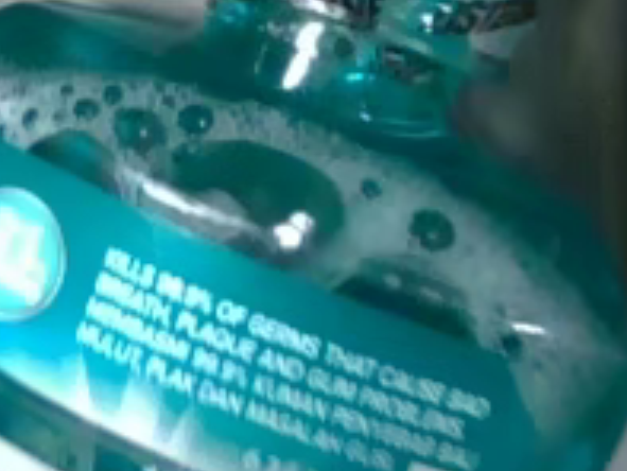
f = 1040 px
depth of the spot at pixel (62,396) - 9 cm
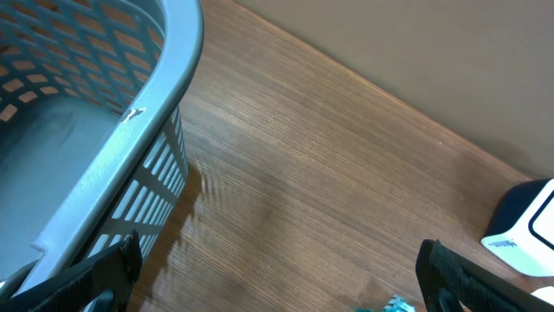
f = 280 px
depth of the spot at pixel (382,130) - 46 cm
